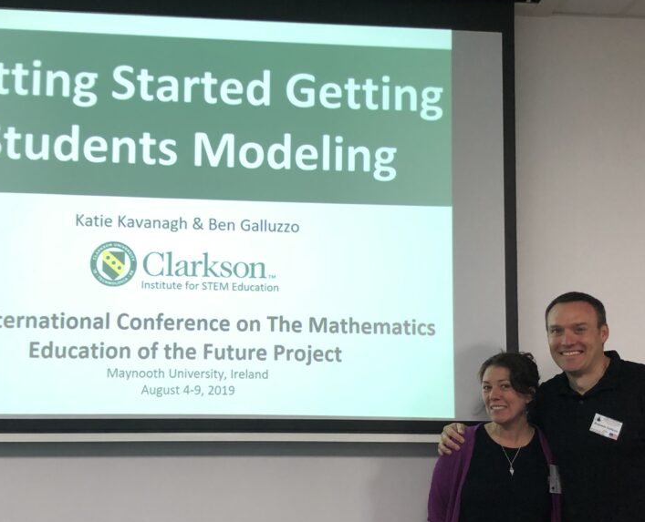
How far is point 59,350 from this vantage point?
7.76ft

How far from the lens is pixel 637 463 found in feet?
6.42

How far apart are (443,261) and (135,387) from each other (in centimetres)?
117

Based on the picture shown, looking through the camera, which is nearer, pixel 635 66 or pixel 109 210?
pixel 109 210

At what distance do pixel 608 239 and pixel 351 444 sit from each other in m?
1.26

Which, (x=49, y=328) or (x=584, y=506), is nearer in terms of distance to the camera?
(x=584, y=506)

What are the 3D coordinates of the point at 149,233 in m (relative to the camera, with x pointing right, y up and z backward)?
(-0.61, 0.10, -2.47)

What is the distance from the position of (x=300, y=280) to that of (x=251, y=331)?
25 centimetres

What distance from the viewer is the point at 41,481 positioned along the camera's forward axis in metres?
2.38

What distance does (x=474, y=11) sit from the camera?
2748 millimetres

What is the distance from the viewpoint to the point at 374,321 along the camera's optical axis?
2529 millimetres

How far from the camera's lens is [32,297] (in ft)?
7.82

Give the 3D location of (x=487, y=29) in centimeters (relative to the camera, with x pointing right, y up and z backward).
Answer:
(61, 86, -274)

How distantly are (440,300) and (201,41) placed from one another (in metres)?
1.27

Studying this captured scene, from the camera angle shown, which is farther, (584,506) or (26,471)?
(26,471)

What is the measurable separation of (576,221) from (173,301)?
1548 millimetres

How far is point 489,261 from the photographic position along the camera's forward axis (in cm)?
262

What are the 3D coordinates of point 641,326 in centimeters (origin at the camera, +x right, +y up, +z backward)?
(120, -25, -276)

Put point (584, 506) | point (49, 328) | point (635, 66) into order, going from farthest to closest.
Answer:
point (635, 66), point (49, 328), point (584, 506)

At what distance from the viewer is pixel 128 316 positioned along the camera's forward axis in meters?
2.41

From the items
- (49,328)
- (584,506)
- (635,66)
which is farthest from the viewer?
(635,66)

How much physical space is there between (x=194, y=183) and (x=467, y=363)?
1160 millimetres

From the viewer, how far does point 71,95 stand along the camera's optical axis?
251cm
